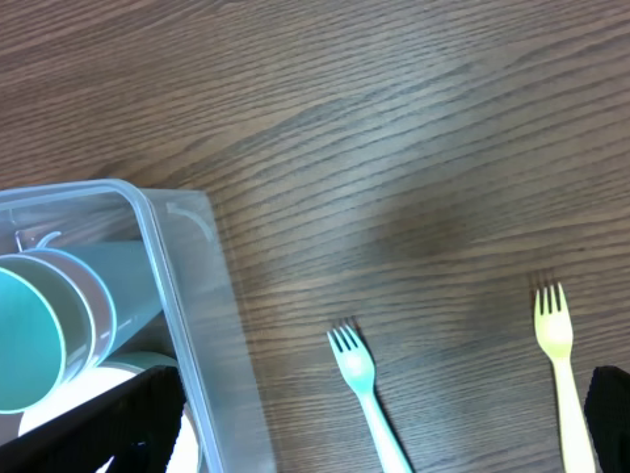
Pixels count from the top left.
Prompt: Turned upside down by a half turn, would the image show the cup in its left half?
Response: no

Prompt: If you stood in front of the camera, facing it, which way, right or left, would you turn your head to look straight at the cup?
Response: right

